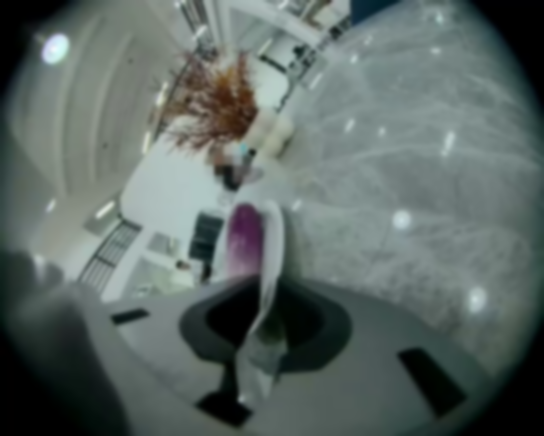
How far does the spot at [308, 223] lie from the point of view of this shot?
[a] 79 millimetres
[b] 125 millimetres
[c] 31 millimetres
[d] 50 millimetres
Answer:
[b]
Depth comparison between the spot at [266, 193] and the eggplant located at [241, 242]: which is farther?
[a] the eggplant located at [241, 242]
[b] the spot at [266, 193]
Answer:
[b]
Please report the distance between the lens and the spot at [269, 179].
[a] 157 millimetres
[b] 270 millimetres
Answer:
[b]
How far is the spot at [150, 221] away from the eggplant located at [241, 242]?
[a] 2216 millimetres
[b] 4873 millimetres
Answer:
[b]
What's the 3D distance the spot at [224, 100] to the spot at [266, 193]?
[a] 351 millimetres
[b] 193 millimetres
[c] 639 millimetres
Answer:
[b]
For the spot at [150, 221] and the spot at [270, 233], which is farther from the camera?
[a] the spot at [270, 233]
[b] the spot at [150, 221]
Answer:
[b]
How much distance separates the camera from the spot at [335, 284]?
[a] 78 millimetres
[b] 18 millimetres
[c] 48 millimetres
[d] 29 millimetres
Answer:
[a]
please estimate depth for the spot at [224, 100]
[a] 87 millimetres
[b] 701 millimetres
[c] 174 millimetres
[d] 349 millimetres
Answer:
[c]
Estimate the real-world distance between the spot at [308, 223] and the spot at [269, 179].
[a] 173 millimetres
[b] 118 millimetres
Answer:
[a]
